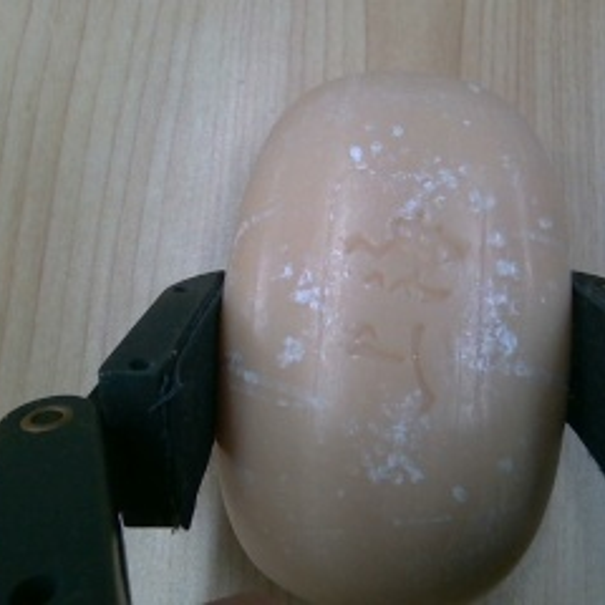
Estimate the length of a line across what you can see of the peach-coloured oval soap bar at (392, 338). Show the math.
Physical span: about 5.1 cm
Opposite edges: (222, 335), (565, 343)
Span in the image = sqrt((565 - 222)^2 + (343 - 335)^2) = 343 px
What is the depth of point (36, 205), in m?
0.12
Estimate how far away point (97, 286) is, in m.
0.11
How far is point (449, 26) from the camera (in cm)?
12.0
